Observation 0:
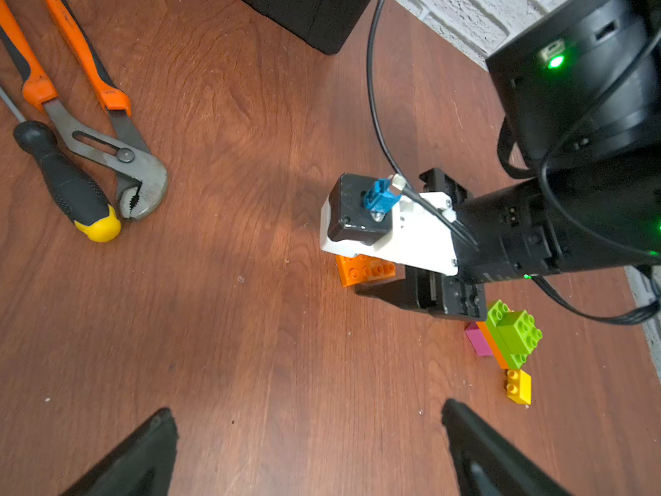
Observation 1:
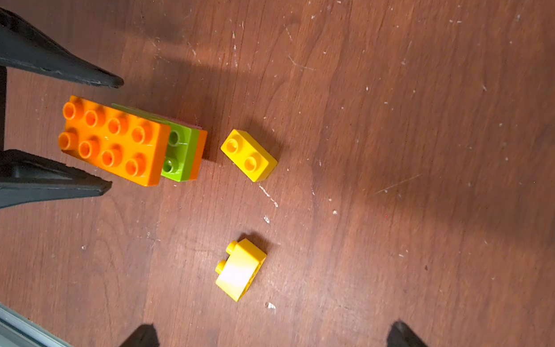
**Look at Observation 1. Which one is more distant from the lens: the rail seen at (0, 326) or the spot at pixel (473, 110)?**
The rail seen at (0, 326).

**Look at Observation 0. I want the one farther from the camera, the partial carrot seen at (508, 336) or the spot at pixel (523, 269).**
The partial carrot seen at (508, 336).

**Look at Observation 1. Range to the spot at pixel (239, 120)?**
204 mm.

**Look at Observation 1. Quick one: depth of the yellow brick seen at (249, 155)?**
183 mm.

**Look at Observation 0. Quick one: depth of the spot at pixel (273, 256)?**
253 mm.

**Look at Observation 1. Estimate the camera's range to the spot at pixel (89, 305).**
258 mm.

